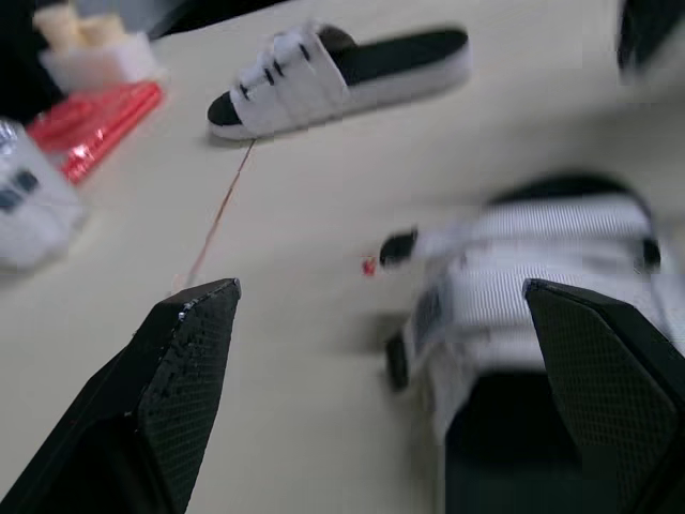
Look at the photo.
Say which is more distant from the camera: pixel (x=85, y=131) or pixel (x=652, y=411).
Answer: pixel (x=85, y=131)
If I'm looking through this camera, how far away is pixel (x=453, y=293)?
Answer: 5.3 inches
What's the z-distance of pixel (x=444, y=302) from the camera?
Answer: 5.4 inches
